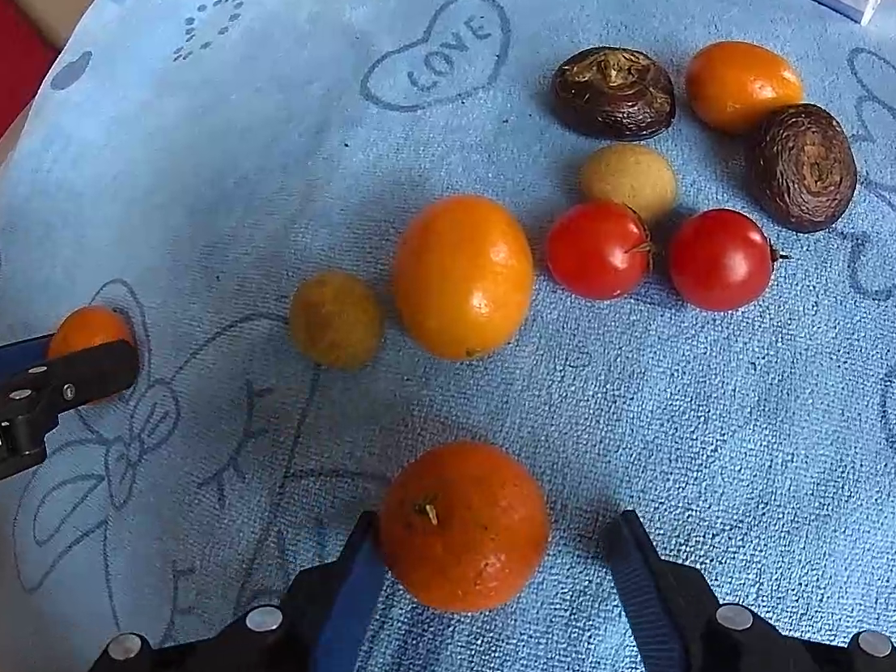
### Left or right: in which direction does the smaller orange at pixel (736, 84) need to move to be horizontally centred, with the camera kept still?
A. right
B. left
B

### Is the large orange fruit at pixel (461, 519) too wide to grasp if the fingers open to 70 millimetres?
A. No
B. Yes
A

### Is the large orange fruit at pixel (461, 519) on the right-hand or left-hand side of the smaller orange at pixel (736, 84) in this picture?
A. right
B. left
B

